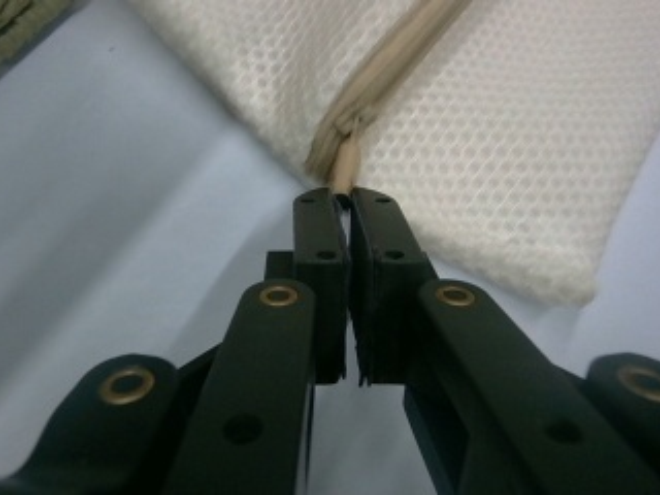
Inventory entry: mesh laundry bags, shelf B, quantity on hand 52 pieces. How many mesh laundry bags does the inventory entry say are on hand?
The entry lists 52 pieces on hand.

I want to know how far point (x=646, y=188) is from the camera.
about 13.9 cm

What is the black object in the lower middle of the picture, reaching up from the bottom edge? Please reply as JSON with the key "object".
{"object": "robotic gripper"}

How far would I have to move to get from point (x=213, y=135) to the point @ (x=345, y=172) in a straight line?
about 3.8 cm

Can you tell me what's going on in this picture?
A black gripper has its jaws at the tip of a beige strip along a textured white fabric item, which lies on a pale surface.

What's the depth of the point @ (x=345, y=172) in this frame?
about 10.7 cm

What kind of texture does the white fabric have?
It has a mesh-like texture with rows of small dimples all over.

